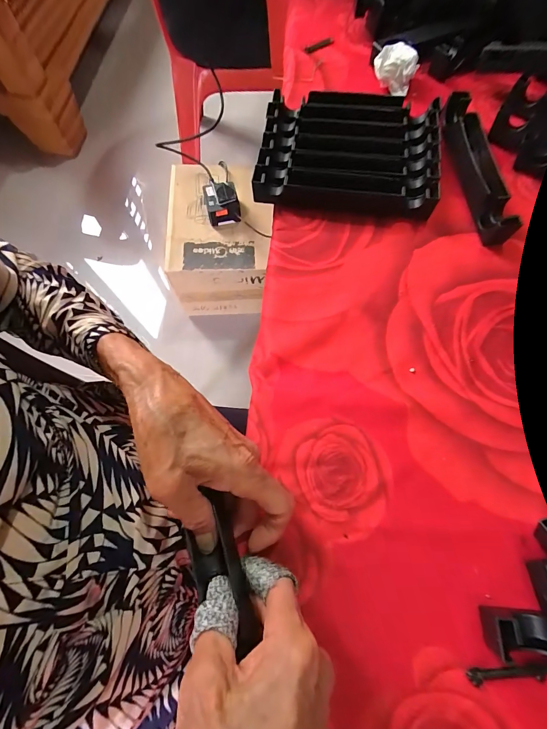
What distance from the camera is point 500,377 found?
1.002 ft

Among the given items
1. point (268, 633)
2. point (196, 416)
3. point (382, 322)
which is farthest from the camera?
point (382, 322)

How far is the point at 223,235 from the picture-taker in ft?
2.495

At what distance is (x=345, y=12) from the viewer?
0.555 m

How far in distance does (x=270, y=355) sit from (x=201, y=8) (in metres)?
0.855

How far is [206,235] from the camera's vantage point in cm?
75.2

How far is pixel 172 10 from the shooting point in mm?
708

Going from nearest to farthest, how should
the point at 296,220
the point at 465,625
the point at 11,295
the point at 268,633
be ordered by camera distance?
the point at 268,633 → the point at 465,625 → the point at 11,295 → the point at 296,220

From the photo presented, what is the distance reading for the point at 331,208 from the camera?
371 millimetres

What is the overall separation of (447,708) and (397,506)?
4.91 inches

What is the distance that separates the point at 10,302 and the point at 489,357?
0.426m

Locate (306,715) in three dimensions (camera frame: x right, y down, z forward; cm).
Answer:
(1.4, 15.2, 14.0)

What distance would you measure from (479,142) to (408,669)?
1.717ft

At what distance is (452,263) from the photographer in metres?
0.350

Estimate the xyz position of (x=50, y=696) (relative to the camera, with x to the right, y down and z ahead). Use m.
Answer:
(-0.129, 0.192, 0.186)

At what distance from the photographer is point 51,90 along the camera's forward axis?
1048 millimetres

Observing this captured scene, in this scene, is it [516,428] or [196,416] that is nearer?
[196,416]

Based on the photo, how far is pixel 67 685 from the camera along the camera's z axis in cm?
19.4

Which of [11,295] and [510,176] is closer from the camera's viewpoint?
[11,295]

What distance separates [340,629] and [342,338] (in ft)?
0.767

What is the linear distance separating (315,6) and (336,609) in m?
0.870

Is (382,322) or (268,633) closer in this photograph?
(268,633)

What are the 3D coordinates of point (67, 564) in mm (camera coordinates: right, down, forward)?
(-131, 127, 205)
